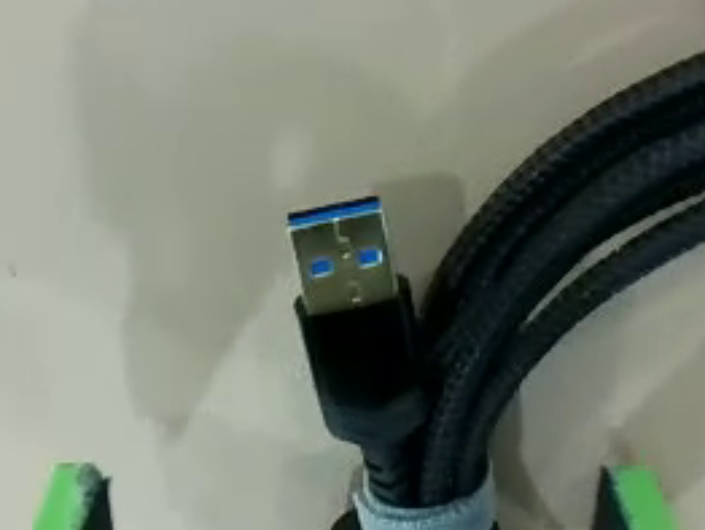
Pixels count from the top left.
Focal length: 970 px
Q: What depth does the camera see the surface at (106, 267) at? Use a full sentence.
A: The estimated depth of the surface at (106, 267) from the camera is 5.9 inches.
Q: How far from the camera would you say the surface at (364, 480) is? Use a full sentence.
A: Relative to the camera, the surface at (364, 480) sits at a depth of 5.6 inches.
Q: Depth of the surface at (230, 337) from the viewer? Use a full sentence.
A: The surface at (230, 337) is at a depth of 6.0 inches.
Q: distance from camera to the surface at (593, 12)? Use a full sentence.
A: The surface at (593, 12) has a depth from the camera of 4.6 inches.
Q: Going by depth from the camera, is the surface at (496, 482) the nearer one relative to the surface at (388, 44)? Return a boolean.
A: false
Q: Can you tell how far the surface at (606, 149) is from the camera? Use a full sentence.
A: The depth of the surface at (606, 149) is 4.6 inches.
